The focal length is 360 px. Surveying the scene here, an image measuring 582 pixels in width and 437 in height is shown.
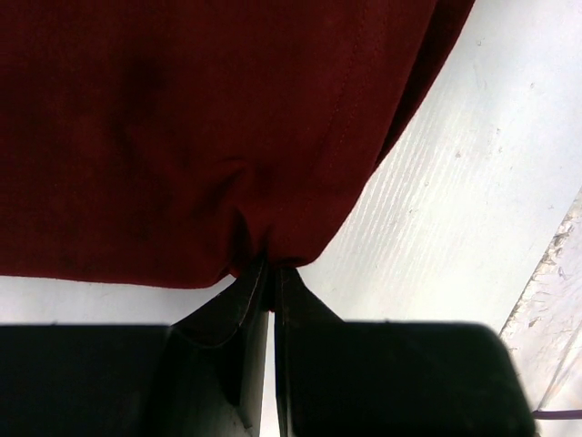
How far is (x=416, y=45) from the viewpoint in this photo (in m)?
0.13

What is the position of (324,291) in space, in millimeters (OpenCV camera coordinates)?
(19, 34, 178)

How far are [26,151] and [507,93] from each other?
20.1 centimetres

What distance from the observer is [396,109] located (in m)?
0.14

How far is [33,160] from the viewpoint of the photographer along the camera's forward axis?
0.11 m

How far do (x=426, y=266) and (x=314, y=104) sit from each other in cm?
11.6

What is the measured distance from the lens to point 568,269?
0.810ft

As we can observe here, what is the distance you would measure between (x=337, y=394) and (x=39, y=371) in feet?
0.09

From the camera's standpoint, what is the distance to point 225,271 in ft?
0.49

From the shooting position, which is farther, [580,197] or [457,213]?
[580,197]

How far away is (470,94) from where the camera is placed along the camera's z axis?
0.528ft

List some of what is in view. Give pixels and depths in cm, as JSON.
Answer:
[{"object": "cloth", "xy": [201, 137], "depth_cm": 12.5}]

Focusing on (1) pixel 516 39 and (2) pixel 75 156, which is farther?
(1) pixel 516 39

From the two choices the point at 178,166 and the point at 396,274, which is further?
the point at 396,274

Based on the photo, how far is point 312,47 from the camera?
0.406ft

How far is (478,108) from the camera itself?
16.6cm

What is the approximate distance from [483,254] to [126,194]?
0.638 feet

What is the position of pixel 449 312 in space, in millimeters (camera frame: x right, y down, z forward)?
(101, 55, 220)
